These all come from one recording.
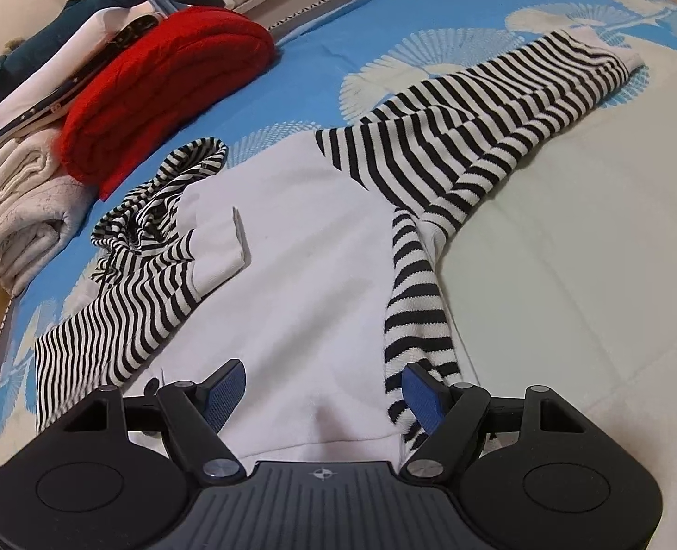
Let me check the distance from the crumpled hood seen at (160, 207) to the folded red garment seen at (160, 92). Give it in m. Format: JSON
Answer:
{"answer_m": 0.339}
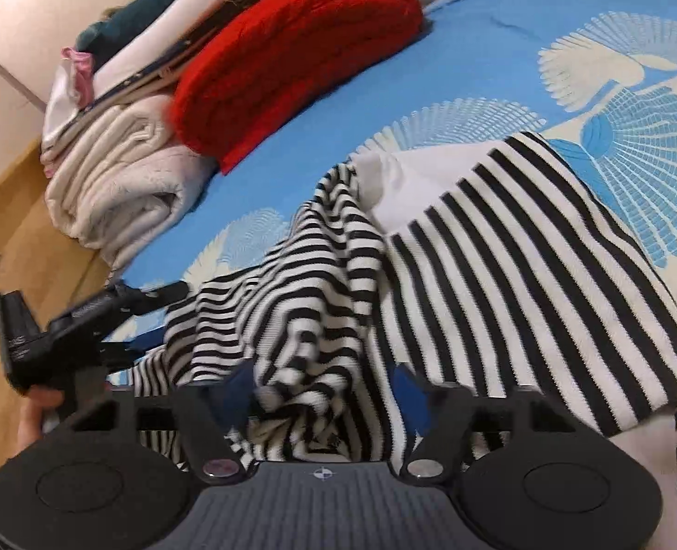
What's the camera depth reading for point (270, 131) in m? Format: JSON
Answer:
{"answer_m": 0.685}
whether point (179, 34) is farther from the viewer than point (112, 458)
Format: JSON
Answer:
{"answer": true}
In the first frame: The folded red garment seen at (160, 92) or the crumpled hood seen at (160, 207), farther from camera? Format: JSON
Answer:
{"answer": "folded red garment"}
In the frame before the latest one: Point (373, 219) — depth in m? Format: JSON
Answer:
{"answer_m": 0.240}
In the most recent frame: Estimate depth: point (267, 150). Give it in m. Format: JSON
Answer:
{"answer_m": 0.634}
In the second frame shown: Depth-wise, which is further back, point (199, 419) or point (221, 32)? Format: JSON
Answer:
{"answer": "point (221, 32)"}
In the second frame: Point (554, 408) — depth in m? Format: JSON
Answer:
{"answer_m": 0.073}
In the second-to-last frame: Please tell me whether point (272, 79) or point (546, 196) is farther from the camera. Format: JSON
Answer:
{"answer": "point (272, 79)"}
